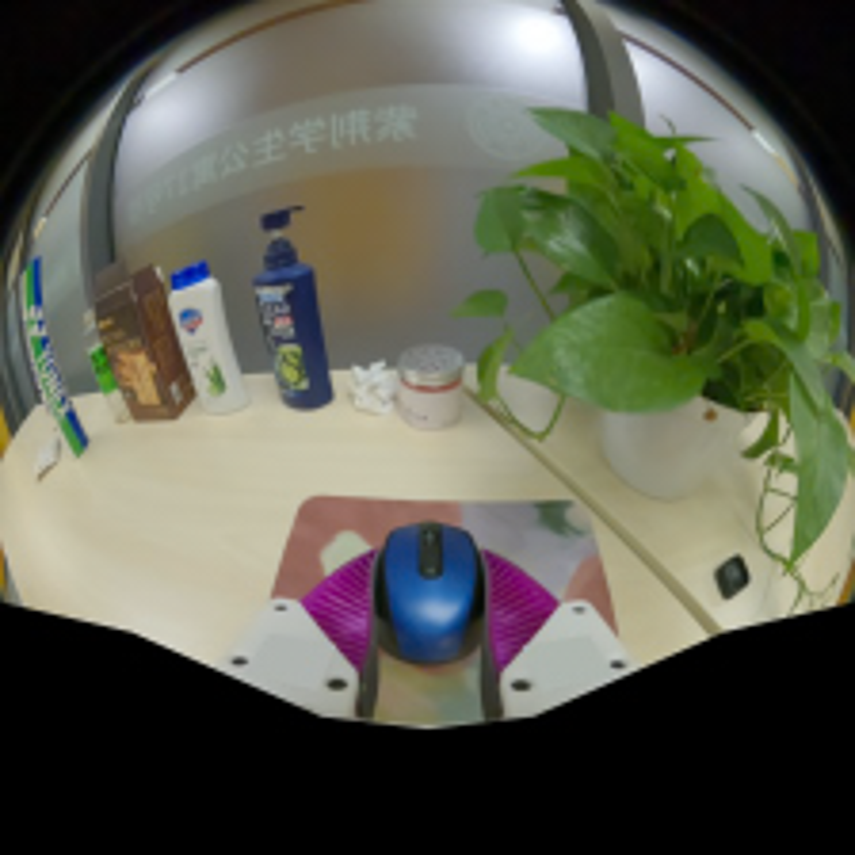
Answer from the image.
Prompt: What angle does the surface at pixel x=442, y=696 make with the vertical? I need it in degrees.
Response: 90

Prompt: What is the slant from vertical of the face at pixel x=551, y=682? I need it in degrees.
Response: 54

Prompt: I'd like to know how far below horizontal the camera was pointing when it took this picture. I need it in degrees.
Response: 39

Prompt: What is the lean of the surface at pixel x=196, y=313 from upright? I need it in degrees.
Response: 0

